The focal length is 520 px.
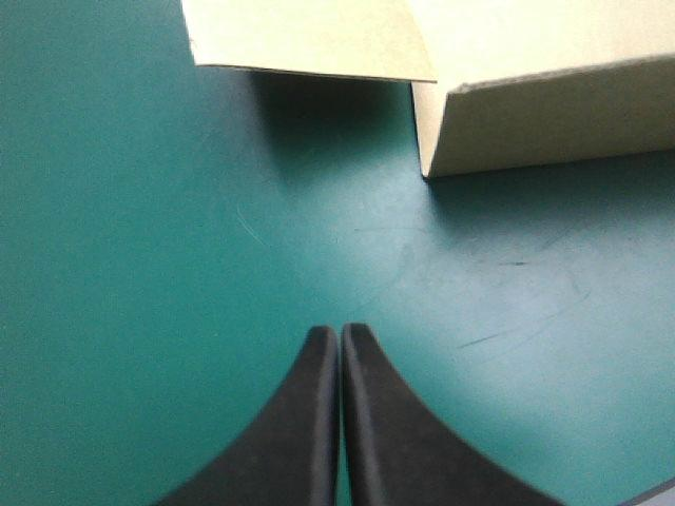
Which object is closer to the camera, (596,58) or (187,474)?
(596,58)

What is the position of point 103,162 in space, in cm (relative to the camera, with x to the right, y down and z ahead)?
(-9.7, -2.7, 22.3)

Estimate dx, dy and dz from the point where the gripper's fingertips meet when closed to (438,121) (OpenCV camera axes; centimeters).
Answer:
(3.0, -6.4, 3.9)

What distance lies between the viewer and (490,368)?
0.186 metres

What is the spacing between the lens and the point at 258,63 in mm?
152

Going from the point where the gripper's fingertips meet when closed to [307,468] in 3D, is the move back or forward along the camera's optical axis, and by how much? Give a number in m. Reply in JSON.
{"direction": "back", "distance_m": 0.054}

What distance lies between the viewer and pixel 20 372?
207 mm

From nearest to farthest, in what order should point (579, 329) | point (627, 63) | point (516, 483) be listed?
1. point (516, 483)
2. point (627, 63)
3. point (579, 329)

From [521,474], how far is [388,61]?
0.469 feet

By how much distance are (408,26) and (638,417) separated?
0.152 m

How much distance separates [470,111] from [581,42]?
31 mm

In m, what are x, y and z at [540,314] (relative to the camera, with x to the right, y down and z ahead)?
(0.074, 0.032, 0.188)

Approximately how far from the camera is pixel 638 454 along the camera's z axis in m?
0.174

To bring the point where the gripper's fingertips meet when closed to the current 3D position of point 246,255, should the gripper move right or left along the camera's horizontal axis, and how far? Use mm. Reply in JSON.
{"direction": "left", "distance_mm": 36}

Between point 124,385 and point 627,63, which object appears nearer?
point 627,63

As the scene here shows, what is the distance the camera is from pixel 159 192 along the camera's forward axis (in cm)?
21.7

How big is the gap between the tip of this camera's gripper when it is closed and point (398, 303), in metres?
0.078

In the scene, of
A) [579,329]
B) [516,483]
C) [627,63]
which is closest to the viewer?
[516,483]

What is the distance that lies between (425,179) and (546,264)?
0.054 metres

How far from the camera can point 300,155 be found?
0.213 meters

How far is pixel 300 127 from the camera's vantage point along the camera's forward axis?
216mm

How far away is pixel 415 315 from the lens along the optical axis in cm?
19.3

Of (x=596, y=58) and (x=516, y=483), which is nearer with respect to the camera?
(x=516, y=483)

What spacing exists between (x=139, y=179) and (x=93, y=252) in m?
0.035

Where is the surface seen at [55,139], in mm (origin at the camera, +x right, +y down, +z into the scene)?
(-120, -38, 228)

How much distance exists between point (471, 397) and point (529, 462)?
0.088 ft

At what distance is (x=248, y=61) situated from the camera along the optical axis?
152 millimetres
